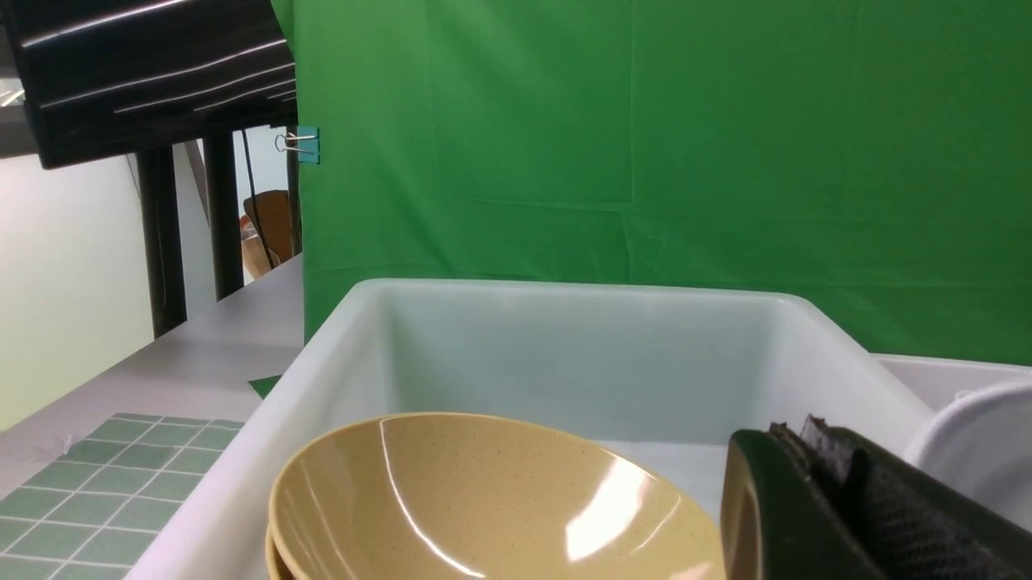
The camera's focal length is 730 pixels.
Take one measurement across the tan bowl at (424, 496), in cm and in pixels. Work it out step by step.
Physical span ≈ 21.4 cm
Edges: (271, 496), (686, 496)
Span in the image = 686 - 271 = 415 px
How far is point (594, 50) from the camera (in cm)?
63.0
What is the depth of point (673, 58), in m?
0.625
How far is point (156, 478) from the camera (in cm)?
63.3
